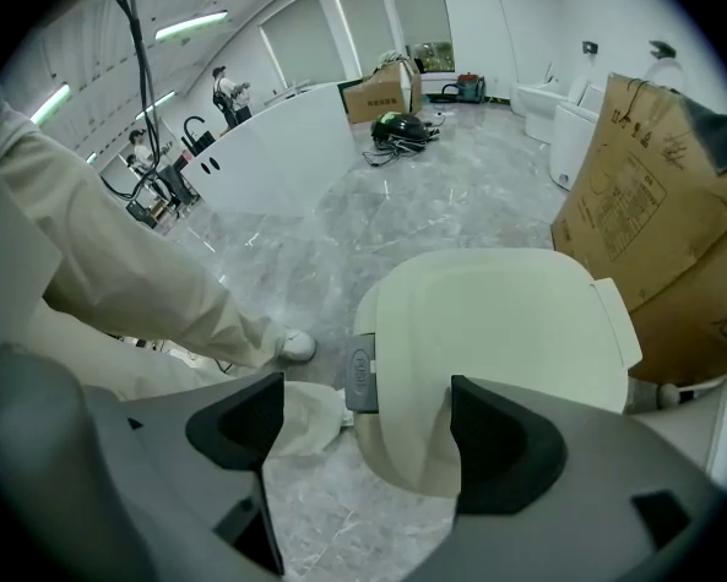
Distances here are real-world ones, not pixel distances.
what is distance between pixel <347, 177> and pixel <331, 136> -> It comes to 271 mm.
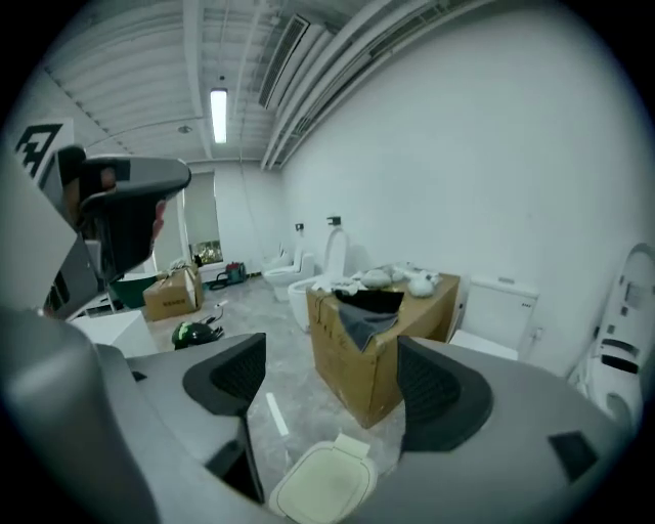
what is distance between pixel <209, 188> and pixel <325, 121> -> It comes to 2803 mm.
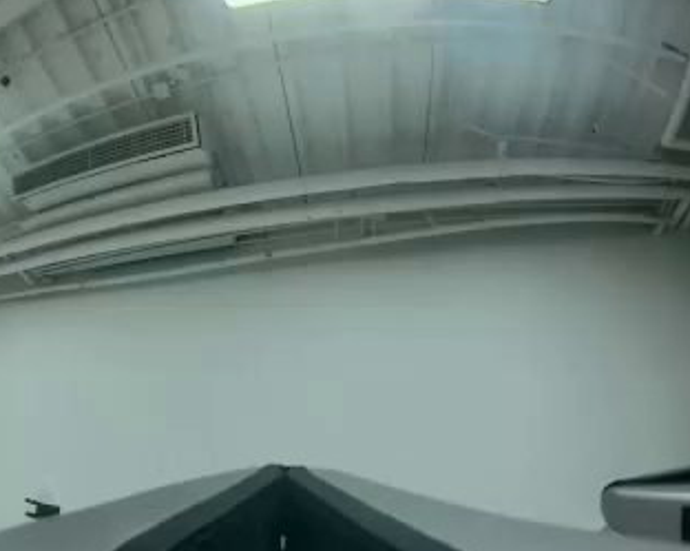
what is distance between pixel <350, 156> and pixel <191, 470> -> It comes to 1770 mm.
